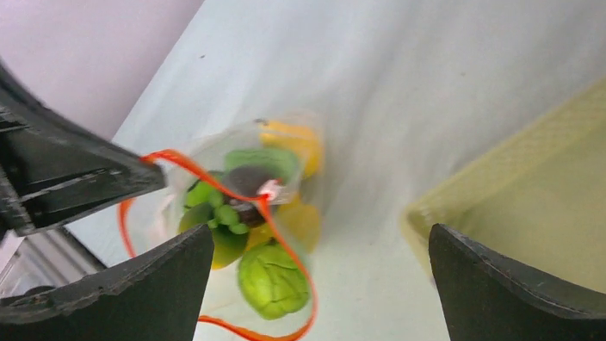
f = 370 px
The pale yellow lattice basket near (568, 199) has a depth from the camera of 359 mm.
The left/right displacement of the pale yellow lattice basket near (568, 199) relative to the tool tip is 242 mm to the right.
